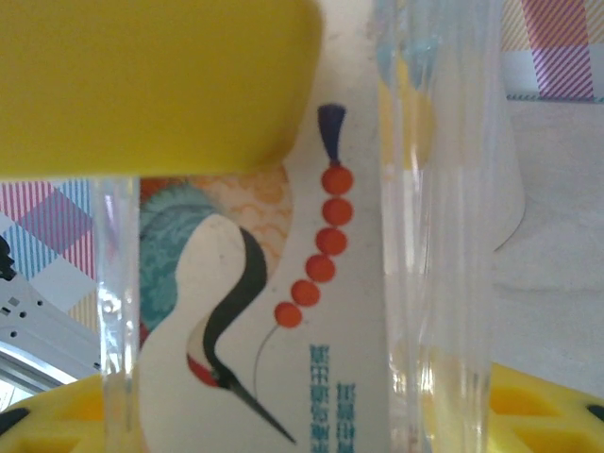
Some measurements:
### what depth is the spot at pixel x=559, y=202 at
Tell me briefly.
Close to 47.1 cm.

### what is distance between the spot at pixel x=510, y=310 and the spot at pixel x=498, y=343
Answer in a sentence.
They're about 4.1 cm apart.

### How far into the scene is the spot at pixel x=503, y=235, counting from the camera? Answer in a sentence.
The camera is 46.3 cm from the spot at pixel x=503, y=235.

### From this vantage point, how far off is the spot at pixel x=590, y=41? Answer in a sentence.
It's 53.2 cm away.

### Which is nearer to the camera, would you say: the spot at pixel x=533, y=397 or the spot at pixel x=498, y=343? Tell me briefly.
The spot at pixel x=533, y=397.

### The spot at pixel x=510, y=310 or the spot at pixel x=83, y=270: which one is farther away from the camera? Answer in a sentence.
The farther one is the spot at pixel x=83, y=270.

